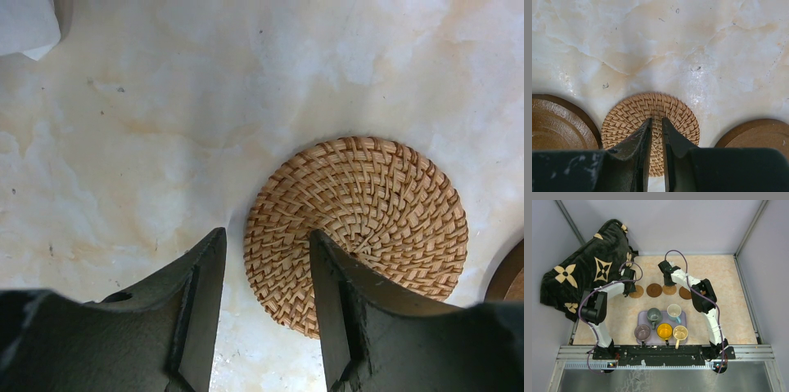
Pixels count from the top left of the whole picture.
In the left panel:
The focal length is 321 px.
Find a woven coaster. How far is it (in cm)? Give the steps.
Location: (368, 213)
Edge pixels: (244, 262), (459, 199)
Apparent size = √((459 − 244)² + (262 − 199)²) = 224 px
Actual size ≈ 10.6 cm
Depth = focal length × actual size ÷ apparent size = 321 × 10.6 ÷ 224 = 15.2 cm
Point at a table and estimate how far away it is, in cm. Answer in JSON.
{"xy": [148, 140], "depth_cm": 14.9}
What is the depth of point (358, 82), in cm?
13.9
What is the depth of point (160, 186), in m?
0.15
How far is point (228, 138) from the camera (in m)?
0.15
